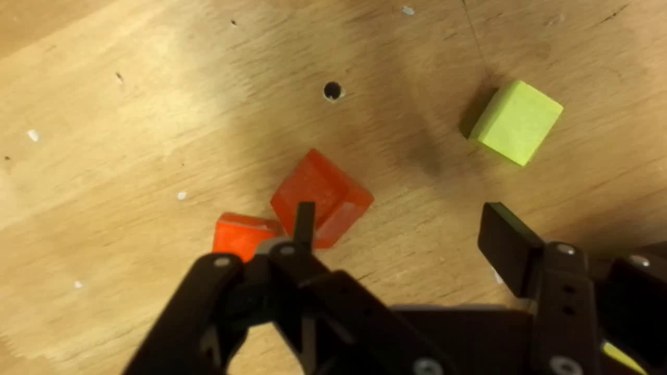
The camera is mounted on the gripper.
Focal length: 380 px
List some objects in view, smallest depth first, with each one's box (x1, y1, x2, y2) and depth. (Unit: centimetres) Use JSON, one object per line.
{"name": "red block", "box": [270, 149, 374, 248], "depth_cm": 17.6}
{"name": "yellow-green block", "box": [470, 80, 563, 166], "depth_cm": 18.4}
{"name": "red block", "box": [212, 213, 282, 262], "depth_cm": 20.4}

